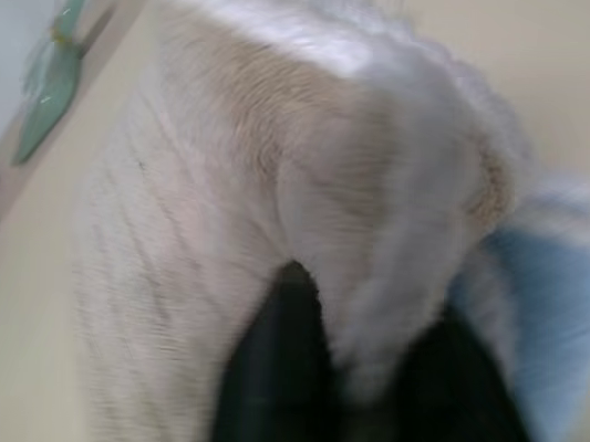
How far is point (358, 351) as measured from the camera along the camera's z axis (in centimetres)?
6.4

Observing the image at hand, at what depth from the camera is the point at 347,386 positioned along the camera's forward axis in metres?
0.063

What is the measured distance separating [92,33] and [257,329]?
22.52 inches

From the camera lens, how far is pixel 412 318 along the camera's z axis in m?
0.063

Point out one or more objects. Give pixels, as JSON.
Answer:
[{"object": "towel", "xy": [279, 159]}]

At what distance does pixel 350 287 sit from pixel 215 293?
0.147ft

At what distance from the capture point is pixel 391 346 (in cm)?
6.3

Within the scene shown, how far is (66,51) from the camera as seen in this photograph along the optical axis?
0.521m

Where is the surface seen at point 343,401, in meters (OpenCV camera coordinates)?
(0.007, 0.027, 0.063)

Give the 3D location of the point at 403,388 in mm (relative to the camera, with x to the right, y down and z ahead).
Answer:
(15, 24, 61)

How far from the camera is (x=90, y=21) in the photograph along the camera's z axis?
534 mm

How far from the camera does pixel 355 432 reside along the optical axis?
0.207 ft

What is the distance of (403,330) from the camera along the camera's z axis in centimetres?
6.3
